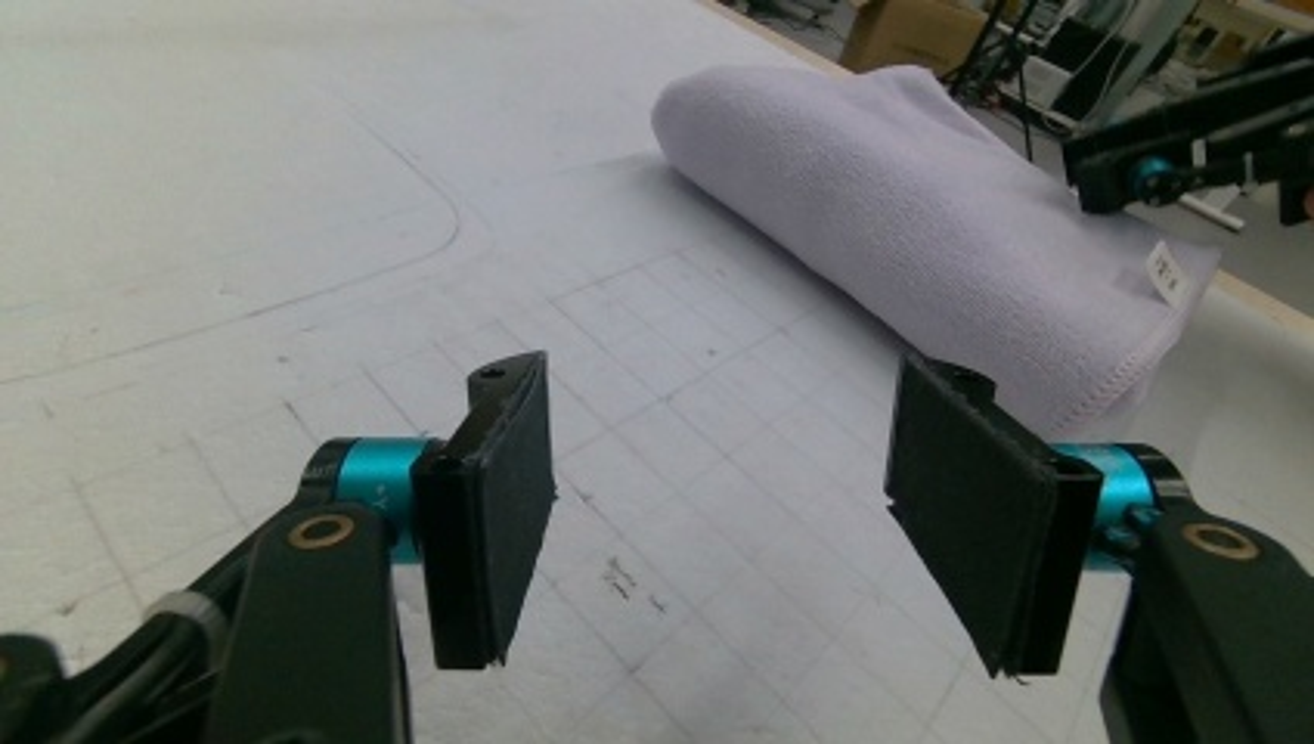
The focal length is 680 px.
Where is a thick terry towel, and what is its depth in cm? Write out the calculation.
Location: (850, 162)
Edge pixels: (695, 76), (1157, 359)
Apparent size = sqrt((1157 - 695)**2 + (359 - 76)**2) = 542 px
Physical size ~ 17.8 cm
Depth = focal length * physical size / apparent size = 680 * 17.8 / 542 = 22.3 cm
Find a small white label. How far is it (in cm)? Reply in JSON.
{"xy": [1169, 280], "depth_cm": 24.4}
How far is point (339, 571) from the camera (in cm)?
6.1
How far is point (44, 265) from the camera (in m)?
0.163
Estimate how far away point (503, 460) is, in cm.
7.8
